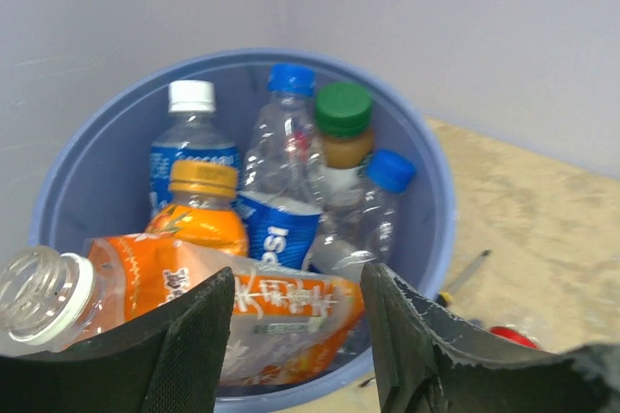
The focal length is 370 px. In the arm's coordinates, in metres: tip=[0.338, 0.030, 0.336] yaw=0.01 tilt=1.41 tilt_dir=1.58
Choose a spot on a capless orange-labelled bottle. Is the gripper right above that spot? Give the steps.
Capless orange-labelled bottle: pixel (290, 300)
Going straight down, the gripper lands at: (305, 310)
Offset right in the picture ≈ -0.008 m
Offset up in the picture ≈ 0.002 m
Picture right, in the arm's axes = (cos(yaw), sin(yaw)) = (cos(0.01), sin(0.01)) = (1.000, 0.010)
Picture up, in the arm's axes = (-sin(yaw), cos(yaw)) = (-0.010, 1.000)
Move = offset right · picture right + offset up · picture up = -0.008 · (1.000, 0.010) + 0.002 · (-0.010, 1.000) = (-0.008, 0.002) m
New position = tip + move = (0.338, 0.030) + (-0.008, 0.002) = (0.330, 0.032) m
Distance to move = √((-0.008)² + 0.002²) = 0.008 m
Lined up (within 0.02 m)? 0.008 < 0.02, so yes
